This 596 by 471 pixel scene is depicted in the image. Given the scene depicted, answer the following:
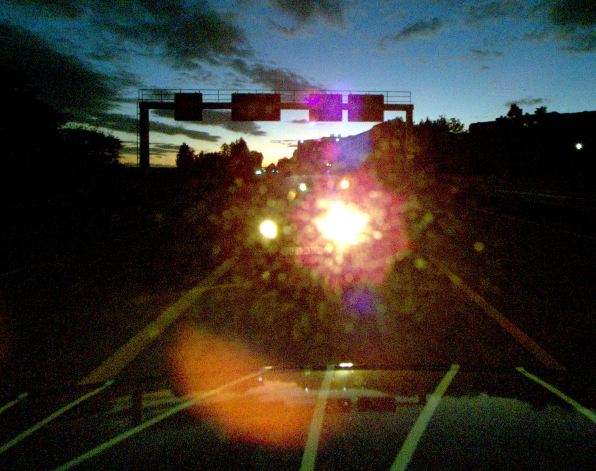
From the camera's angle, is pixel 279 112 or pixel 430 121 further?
pixel 430 121

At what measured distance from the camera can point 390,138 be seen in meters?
70.2

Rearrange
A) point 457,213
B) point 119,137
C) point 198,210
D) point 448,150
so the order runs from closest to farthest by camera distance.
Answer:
point 457,213 → point 198,210 → point 119,137 → point 448,150

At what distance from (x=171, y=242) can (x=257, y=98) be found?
2227 centimetres

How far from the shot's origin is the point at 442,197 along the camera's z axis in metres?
19.2

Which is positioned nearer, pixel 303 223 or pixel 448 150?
pixel 303 223

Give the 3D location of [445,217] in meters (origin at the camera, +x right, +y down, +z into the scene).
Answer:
(4.91, -0.58, 11.94)

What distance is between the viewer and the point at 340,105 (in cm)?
2842

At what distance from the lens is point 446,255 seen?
6.96m

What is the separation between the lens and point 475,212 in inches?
501

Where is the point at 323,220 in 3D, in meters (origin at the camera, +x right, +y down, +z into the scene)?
(0.41, -0.23, 5.83)

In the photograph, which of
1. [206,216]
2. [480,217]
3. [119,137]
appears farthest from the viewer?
[119,137]

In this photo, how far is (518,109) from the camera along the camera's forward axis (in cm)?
5564

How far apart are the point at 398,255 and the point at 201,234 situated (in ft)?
20.0

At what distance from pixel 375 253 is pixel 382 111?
79.3 ft

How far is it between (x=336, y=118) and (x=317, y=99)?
2247 mm

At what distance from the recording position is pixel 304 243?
5377 millimetres

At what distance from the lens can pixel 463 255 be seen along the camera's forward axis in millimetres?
6940

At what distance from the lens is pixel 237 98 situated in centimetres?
2953

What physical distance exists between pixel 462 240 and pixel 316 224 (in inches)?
171

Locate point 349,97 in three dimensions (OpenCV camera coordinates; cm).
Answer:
(422, -1128, 2897)

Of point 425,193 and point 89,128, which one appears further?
point 89,128

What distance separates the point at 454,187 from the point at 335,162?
661 cm
